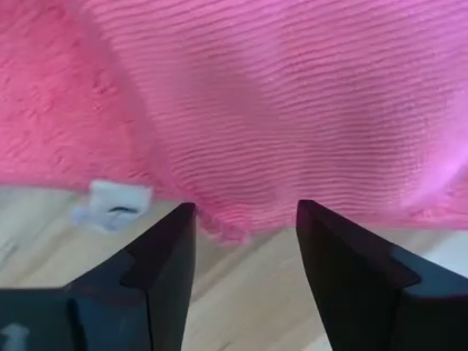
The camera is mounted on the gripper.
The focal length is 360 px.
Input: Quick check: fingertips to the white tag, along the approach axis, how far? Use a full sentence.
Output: Measured along the approach axis, the fingertips are short of the white tag by 1.2 cm.
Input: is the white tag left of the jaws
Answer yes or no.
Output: yes
